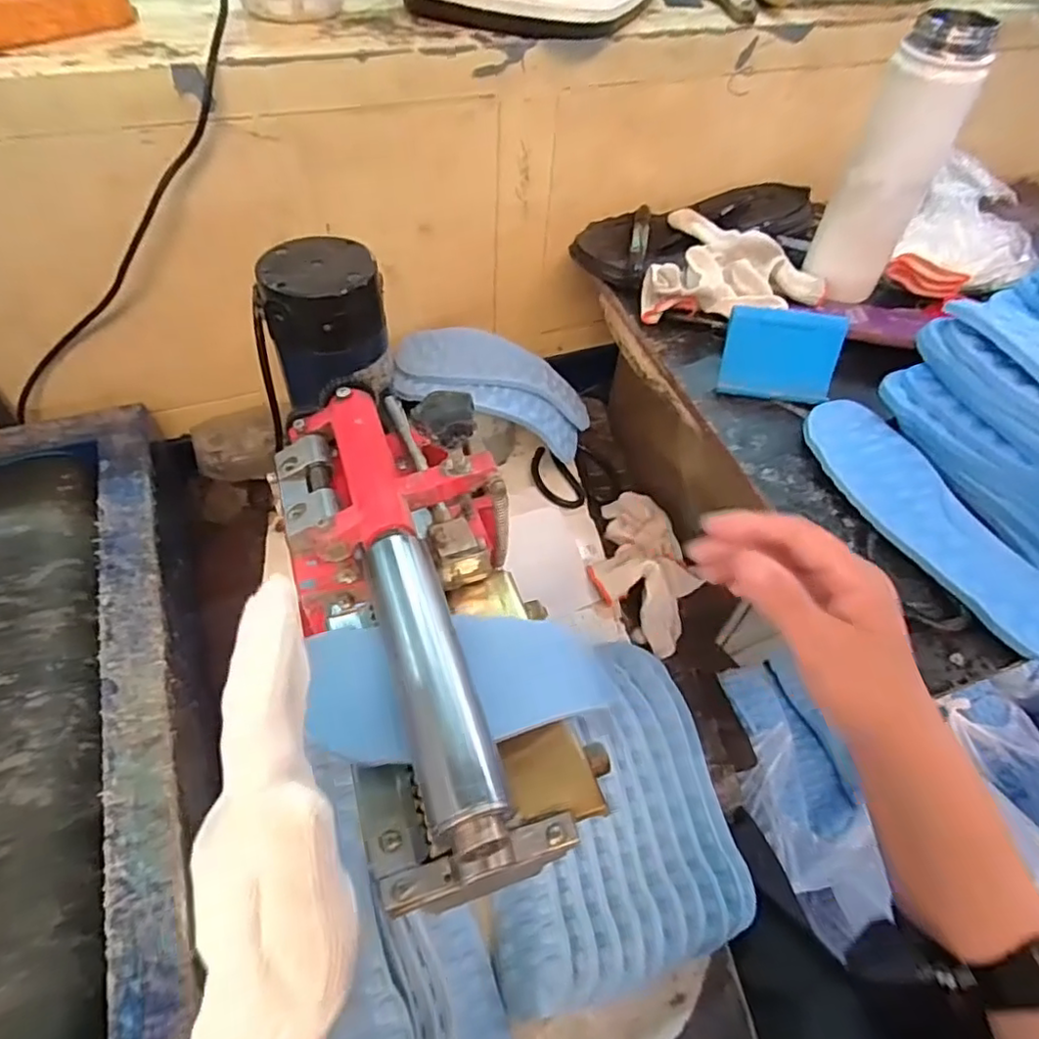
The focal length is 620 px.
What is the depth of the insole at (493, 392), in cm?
68.8
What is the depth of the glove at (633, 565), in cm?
65.3
